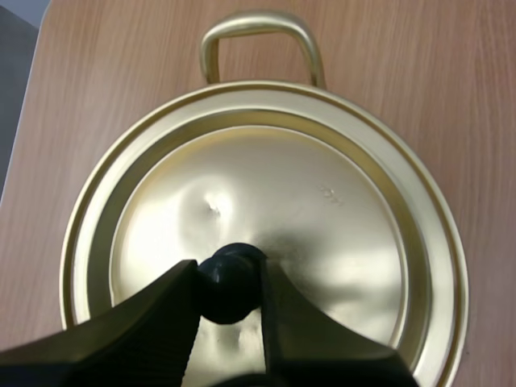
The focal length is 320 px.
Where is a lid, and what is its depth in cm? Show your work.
Position in the image: (278, 167)
Opposite edges: (83, 188), (462, 252)
Span in the image = √((462 - 83)² + (252 - 188)²) = 384 px
Actual span ≈ 16.4 cm
Depth = focal length × actual span / span in the image = 320 × 16.4 / 384 = 13.7 cm
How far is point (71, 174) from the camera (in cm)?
23.9
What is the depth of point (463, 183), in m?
0.18
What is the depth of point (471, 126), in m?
0.19
